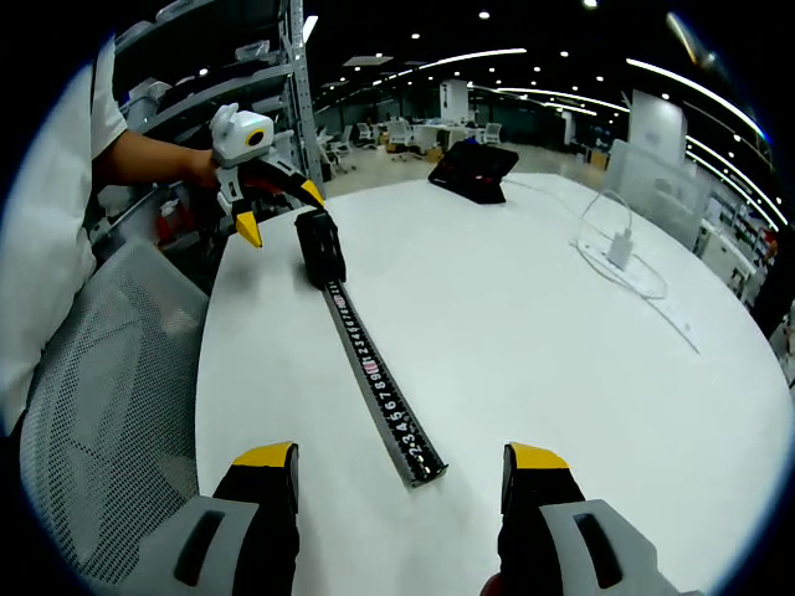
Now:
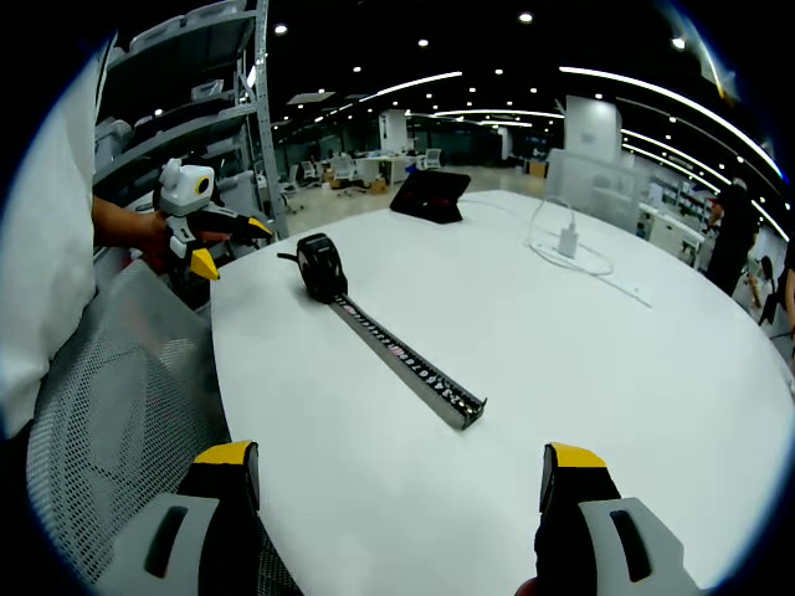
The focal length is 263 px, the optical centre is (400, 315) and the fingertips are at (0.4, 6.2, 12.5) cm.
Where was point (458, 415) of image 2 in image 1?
[412, 472]
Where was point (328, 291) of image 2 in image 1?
[323, 275]
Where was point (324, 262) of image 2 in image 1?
[318, 244]
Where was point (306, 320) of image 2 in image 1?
[295, 307]
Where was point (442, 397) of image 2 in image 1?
[400, 445]
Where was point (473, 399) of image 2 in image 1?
[436, 457]
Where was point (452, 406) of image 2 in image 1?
[408, 459]
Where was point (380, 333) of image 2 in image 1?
[361, 339]
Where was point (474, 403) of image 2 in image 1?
[435, 462]
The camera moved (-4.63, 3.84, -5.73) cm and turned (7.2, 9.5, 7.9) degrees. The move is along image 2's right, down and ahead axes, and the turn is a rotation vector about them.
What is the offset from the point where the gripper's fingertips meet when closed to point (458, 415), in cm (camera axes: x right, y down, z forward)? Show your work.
Match in image 1: (412, 472)
Lens distortion: too large to triangulate
Depth ≈ 19.3 cm
Right of the camera ≈ 4.6 cm
Down from the camera ≈ 7.9 cm
From the fingertips = (right, down, depth) − fingertips = (4.6, 7.9, 19.3) − (0.4, 6.2, 12.5) = (4.2, 1.7, 6.8) cm
If I closed now, would that point be between the fingertips? no
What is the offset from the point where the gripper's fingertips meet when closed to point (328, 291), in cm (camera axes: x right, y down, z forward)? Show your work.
Match in image 1: (323, 275)
Lens distortion: small
With the camera's turn undone = (323, 275) rotated by (-7.2, -9.5, -7.9) degrees = (271, 321)
Parallax in x = 271 − 328 = -57 px
Pixels from centre = 271 − 400 = -129 px
Depth = (focal length × move right − pixels from centre × move ahead) / parallax = (263 × (-4.63) − (-129) × (-5.73)) / (-57) = (-1217.69 − 739.17) / (-57) = -1956.86 / (-57) = 34.3 cm
Right of the camera ≈ -9.7 cm
Down from the camera ≈ -3.3 cm
From the fingertips = (right, down, depth) − fingertips = (-9.7, -3.3, 34.3) − (0.4, 6.2, 12.5) = (-10.1, -9.5, 21.8) cm
If I closed now, would that point be between the fingertips? no
